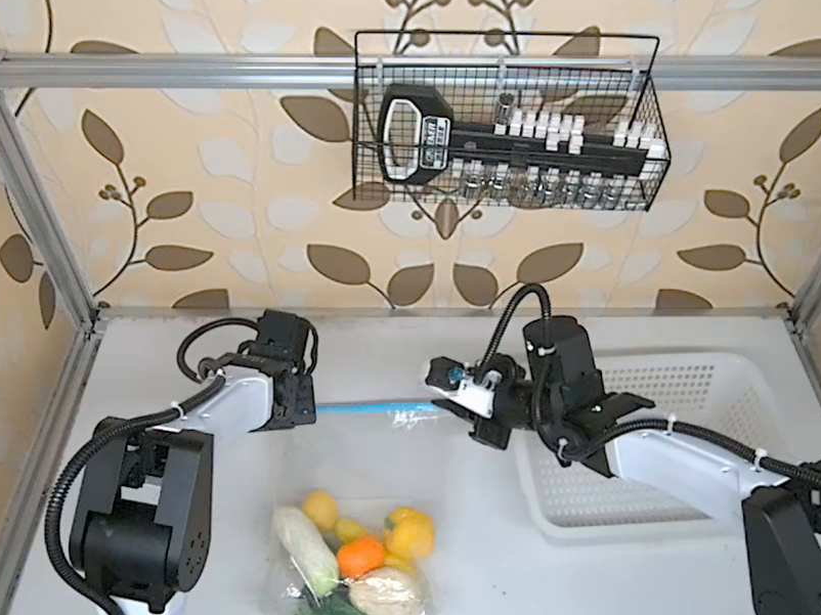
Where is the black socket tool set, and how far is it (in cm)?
(422, 139), 85.6 cm
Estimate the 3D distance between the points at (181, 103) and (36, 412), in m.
0.512
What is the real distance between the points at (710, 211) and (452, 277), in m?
0.397
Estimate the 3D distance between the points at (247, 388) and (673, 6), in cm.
66.9
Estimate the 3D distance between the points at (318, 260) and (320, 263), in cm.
1.0
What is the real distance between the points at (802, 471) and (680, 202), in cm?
63.7
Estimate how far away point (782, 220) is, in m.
1.118
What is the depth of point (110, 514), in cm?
57.7
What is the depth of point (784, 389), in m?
1.139
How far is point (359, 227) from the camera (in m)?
1.135
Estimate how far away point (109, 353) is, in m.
1.208
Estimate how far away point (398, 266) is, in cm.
120.1
